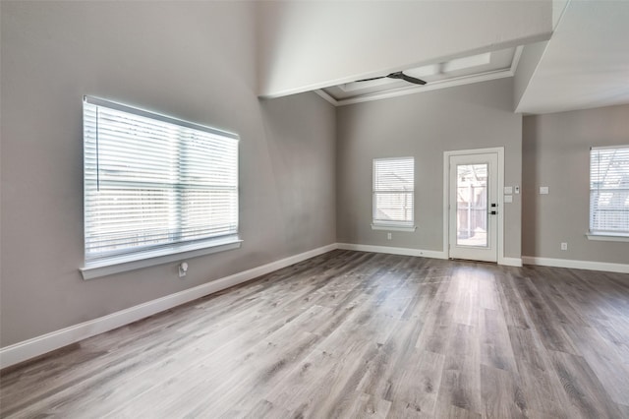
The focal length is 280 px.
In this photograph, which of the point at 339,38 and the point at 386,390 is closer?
the point at 386,390

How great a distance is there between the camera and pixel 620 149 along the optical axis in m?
4.45

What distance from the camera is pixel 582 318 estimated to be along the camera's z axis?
2816mm

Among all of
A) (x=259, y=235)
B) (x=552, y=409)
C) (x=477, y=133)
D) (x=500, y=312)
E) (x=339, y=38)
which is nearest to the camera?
(x=552, y=409)

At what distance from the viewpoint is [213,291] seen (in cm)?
361

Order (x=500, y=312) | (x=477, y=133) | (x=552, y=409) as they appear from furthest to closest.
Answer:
1. (x=477, y=133)
2. (x=500, y=312)
3. (x=552, y=409)

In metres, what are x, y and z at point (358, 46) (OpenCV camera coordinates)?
(0.53, -1.98, 3.42)

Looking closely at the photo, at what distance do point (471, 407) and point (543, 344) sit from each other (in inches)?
47.4

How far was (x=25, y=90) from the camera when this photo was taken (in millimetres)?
2078

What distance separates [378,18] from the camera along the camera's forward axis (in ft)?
10.8

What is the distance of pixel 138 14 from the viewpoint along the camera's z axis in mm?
2740

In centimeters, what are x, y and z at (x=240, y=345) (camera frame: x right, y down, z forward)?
(-61, 113, 232)

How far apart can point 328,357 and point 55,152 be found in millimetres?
2698

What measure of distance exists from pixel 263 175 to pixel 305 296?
2003 mm

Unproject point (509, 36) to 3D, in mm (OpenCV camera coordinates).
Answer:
(1865, -1649, 2680)

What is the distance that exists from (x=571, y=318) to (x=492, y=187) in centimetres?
281

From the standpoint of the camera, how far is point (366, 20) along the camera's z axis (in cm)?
336

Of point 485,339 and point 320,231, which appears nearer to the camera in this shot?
point 485,339

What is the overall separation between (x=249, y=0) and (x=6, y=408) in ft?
16.0

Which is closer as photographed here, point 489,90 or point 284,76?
point 284,76

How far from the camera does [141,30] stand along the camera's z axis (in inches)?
109

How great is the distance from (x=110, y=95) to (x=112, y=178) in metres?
0.75

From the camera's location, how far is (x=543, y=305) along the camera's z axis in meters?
3.16
